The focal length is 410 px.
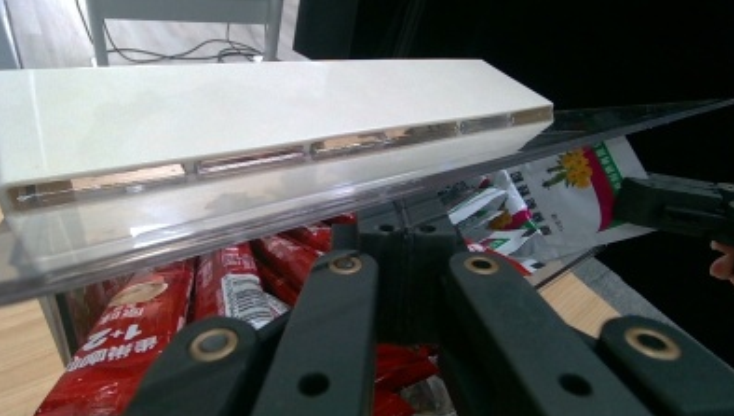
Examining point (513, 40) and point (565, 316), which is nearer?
point (565, 316)

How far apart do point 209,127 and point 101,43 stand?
1.841m

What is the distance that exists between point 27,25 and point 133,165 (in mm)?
2409

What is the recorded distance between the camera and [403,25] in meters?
1.573

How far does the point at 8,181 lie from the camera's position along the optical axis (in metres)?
0.100

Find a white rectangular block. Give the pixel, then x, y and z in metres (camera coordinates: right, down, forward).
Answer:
(248,116), at (-0.046, -0.036, 0.157)

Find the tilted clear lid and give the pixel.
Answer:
(611,116)

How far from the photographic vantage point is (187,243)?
0.259 ft

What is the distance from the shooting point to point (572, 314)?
49.0cm

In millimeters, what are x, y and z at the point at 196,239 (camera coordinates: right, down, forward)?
(-34, 6, 80)

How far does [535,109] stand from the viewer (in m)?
0.246

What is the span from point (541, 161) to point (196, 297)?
0.205 meters

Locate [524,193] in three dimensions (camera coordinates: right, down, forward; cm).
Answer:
(9.5, -0.9, 24.6)

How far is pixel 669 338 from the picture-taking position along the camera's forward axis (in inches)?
2.38

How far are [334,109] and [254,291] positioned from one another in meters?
0.095

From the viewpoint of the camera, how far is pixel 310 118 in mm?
169

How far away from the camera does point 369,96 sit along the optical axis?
199 mm

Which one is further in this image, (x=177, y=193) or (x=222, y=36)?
(x=222, y=36)
